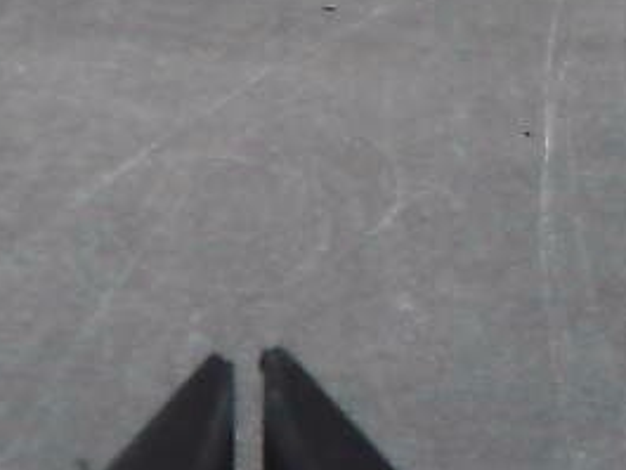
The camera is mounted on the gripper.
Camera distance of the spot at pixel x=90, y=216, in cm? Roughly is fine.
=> Approx. 32 cm
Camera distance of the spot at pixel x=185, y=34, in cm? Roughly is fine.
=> Approx. 42 cm
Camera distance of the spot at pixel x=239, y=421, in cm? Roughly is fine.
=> Approx. 11 cm
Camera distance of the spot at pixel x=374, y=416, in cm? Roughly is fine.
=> Approx. 27 cm
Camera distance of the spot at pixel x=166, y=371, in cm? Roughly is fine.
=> Approx. 28 cm
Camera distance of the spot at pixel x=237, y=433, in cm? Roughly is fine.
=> Approx. 11 cm
